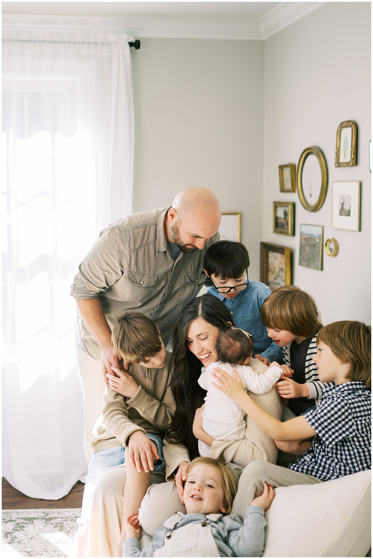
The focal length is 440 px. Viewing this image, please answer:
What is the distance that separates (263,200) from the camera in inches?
121

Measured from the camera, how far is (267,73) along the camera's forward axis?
2912 millimetres

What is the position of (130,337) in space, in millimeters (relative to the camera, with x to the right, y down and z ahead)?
(-208, 213, 1629)

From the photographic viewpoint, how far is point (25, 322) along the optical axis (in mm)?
2869

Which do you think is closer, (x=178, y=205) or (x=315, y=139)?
(x=178, y=205)

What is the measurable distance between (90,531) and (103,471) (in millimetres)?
211

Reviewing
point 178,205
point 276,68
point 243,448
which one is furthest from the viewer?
point 276,68

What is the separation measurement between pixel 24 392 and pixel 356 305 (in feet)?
7.05

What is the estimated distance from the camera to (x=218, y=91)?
9.58ft

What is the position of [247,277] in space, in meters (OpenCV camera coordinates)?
(0.27, -0.01, 1.98)

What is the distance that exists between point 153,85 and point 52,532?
9.05ft

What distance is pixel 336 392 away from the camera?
1.38 m

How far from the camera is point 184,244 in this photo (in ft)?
5.88

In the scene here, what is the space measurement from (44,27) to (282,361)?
2424 millimetres

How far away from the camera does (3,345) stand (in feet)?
9.31

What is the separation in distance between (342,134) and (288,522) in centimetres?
165

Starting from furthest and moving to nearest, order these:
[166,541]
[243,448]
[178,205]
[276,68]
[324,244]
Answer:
[276,68] → [324,244] → [178,205] → [243,448] → [166,541]

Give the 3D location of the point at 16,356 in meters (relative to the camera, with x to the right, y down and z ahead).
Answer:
(-1.11, 0.50, 2.87)

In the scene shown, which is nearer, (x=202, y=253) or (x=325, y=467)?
(x=325, y=467)

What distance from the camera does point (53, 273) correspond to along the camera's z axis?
9.45 feet

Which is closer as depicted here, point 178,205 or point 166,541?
point 166,541

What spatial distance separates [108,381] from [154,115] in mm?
1899

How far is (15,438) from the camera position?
9.61 ft
